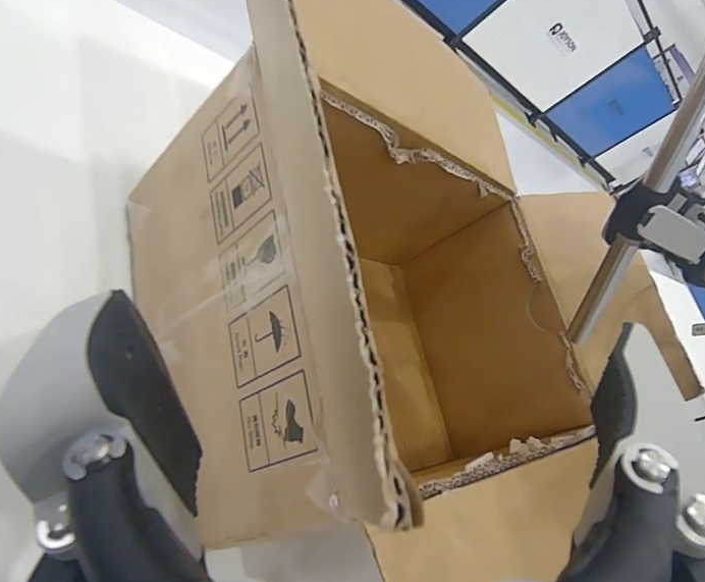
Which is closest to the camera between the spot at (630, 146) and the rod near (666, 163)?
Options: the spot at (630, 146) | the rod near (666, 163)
the rod near (666, 163)
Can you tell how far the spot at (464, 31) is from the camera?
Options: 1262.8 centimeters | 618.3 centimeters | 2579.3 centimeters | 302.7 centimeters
302.7 centimeters
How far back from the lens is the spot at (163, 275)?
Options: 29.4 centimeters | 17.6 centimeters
29.4 centimeters
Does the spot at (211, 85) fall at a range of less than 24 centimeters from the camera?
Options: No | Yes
No
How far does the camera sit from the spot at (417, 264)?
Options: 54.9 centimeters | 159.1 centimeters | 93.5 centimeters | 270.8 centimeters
54.9 centimeters
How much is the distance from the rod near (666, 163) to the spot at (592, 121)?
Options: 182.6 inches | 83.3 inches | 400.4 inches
182.6 inches
